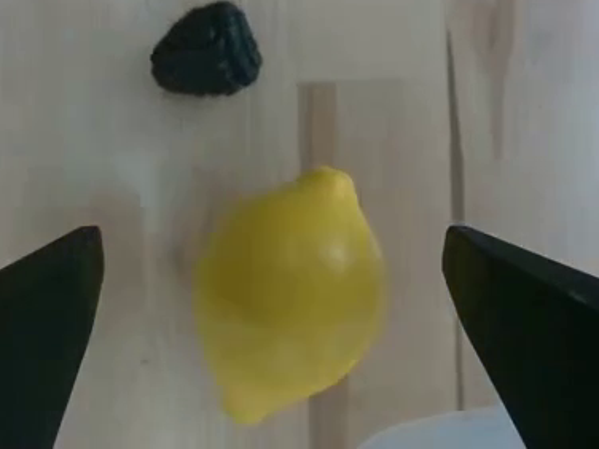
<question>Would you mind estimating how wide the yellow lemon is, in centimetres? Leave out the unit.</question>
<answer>4.5</answer>
